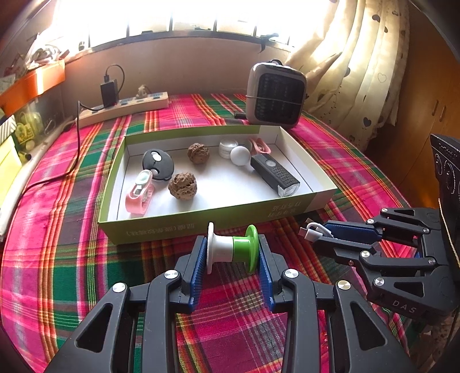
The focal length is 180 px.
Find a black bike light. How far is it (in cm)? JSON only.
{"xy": [274, 175], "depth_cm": 19.4}
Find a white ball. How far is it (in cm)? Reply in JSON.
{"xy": [240, 155], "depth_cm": 22.3}
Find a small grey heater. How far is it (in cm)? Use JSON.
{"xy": [274, 96], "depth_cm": 28.6}
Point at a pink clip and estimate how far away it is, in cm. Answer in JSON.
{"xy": [139, 192], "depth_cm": 15.6}
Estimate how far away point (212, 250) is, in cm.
10.0
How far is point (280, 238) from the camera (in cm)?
16.6
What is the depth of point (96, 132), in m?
0.28
